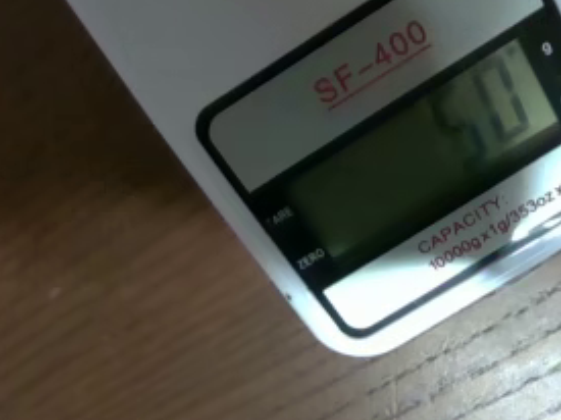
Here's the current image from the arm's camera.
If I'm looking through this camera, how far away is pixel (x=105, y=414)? The depth is 0.167 m.
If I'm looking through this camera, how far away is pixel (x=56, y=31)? The depth is 0.150 m.
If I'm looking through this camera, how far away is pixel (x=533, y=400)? The depth is 0.153 m.
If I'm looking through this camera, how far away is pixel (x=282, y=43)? The depth is 0.123 m.
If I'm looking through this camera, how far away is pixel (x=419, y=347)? The depth is 0.154 m.
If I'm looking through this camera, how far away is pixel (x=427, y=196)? The depth is 0.129 m.
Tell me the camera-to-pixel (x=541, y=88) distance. It's roughly 0.122 m from the lens.
